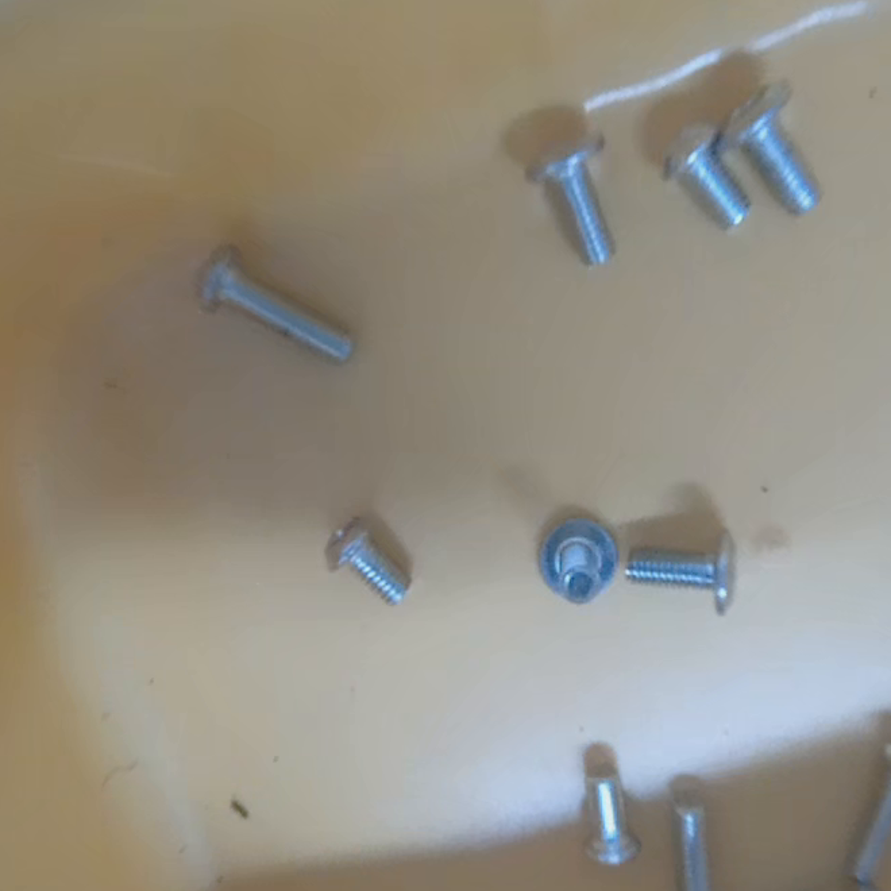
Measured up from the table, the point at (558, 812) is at 0.0 cm.
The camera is 13.7 cm above the table.
